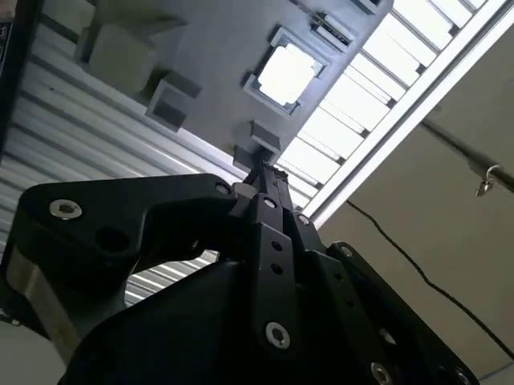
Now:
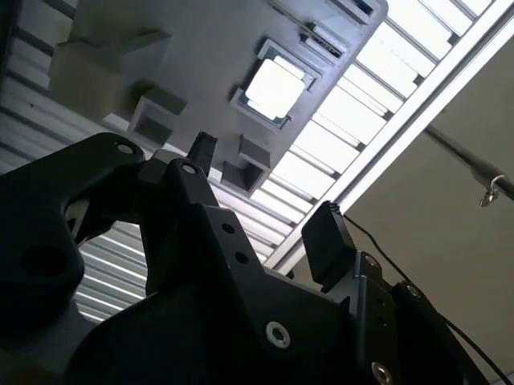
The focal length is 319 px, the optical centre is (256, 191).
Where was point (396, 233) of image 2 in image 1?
[392, 229]
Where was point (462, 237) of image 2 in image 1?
[456, 233]
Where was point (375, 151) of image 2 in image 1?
[378, 138]
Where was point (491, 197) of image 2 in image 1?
[486, 187]
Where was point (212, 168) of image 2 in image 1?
[223, 152]
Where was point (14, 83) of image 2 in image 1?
[36, 67]
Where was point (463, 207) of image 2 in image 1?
[457, 203]
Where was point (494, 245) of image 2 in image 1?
[487, 242]
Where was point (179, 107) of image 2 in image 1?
[195, 93]
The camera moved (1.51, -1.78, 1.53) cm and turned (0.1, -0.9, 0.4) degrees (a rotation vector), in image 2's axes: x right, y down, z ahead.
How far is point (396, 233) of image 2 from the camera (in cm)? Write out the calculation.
Same point in image 1: (392, 229)
Lens distortion: small
Corrected for the turn = (392, 229) rotated by (-0.1, 0.9, -0.4) degrees = (398, 229)
Shift in y = 229 - 233 = -4 px, too small to triangulate
Depth ≈ 139.0 cm
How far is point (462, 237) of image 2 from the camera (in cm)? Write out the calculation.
Same point in image 1: (456, 233)
Lens distortion: small
Corrected for the turn = (456, 233) rotated by (-0.1, 0.9, -0.4) degrees = (463, 233)
Shift in y = 233 - 237 = -4 px, too small to triangulate
Depth ≈ 139.2 cm
